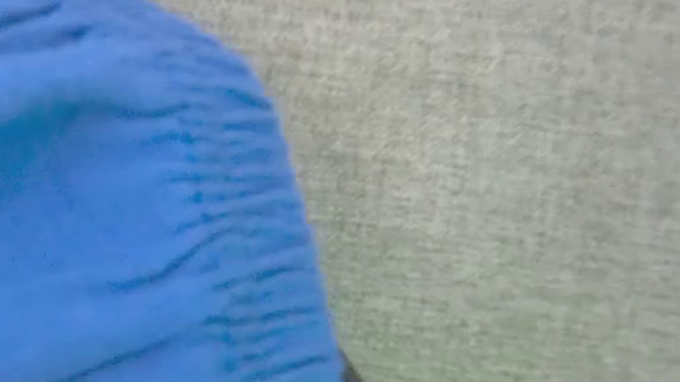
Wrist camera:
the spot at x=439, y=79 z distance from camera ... 4 in.
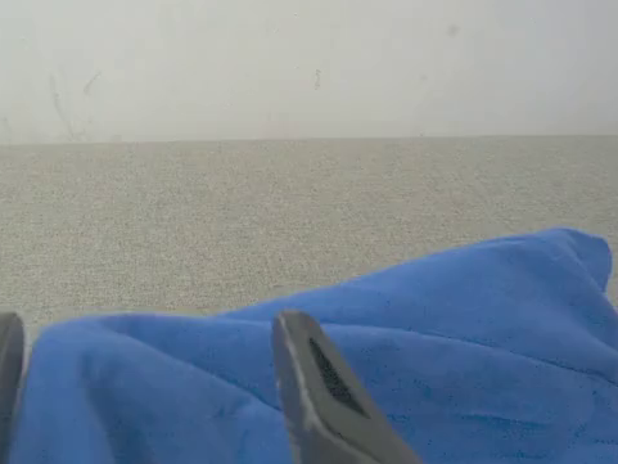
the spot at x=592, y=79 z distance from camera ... 28 in.
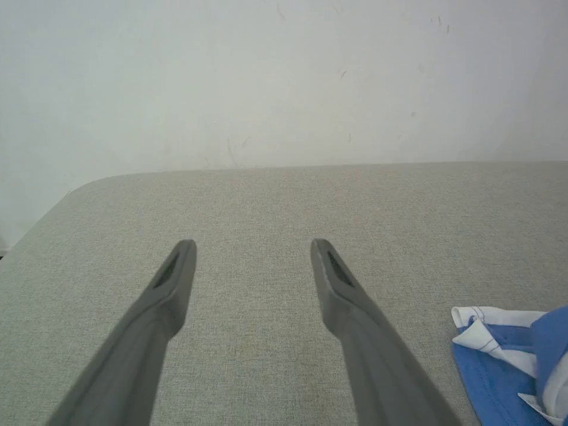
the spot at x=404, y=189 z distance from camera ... 17 in.
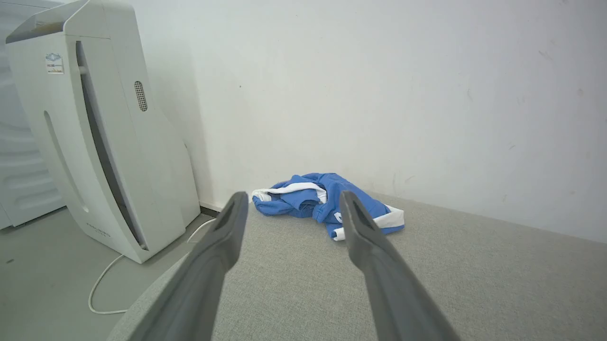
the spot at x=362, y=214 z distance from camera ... 4 in.
